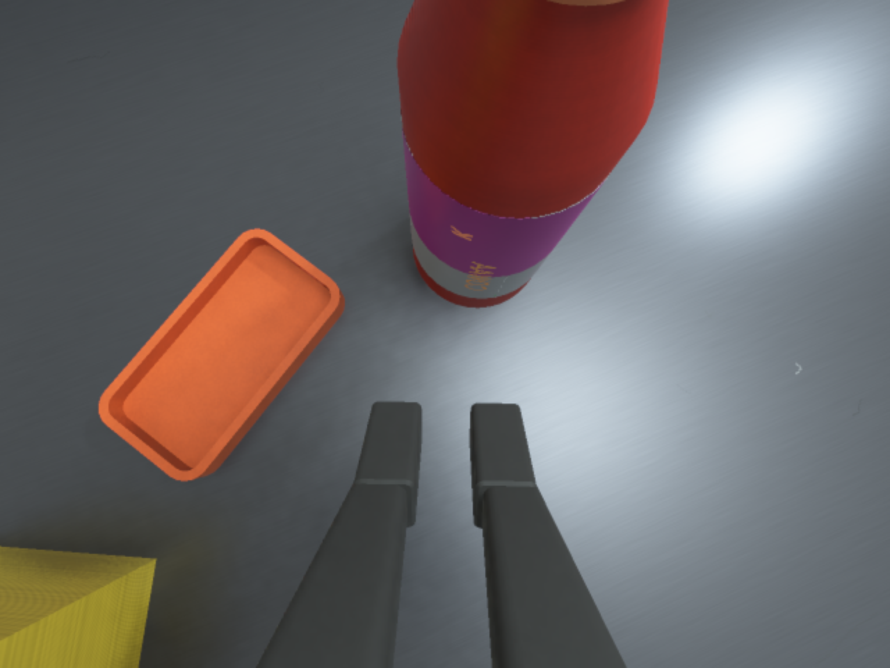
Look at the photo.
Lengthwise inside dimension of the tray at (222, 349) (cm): 7.3
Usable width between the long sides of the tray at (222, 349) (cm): 3.5
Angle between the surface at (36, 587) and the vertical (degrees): 0
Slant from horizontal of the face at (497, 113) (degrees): 70
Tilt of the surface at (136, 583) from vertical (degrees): 0
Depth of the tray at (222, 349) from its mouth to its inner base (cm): 0.8
